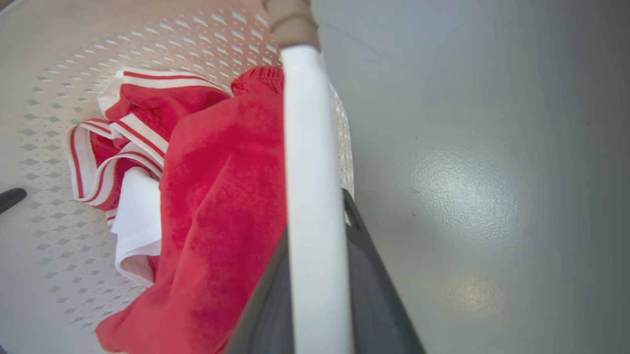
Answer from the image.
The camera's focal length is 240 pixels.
**Question:** how about the spot at (183, 78), is it farther than 30cm from the camera
Write 1 for yes and 0 for no.
**Answer:** 0

**Question:** From this vantage point, how far off is the spot at (79, 248)?
**Answer:** 21.4cm

**Question:** What depth does the camera see the spot at (158, 89) at?
**Answer:** 18.8cm

**Question:** Is the spot at (48, 169) at less than 40cm from the camera? Write 1 for yes and 0 for no.
**Answer:** 1

**Question:** Distance between the spot at (250, 215) and the spot at (244, 233) please
**Answer:** 1.0cm

**Question:** How distant is the spot at (48, 169) from the spot at (49, 97)?
**Answer:** 6.5cm

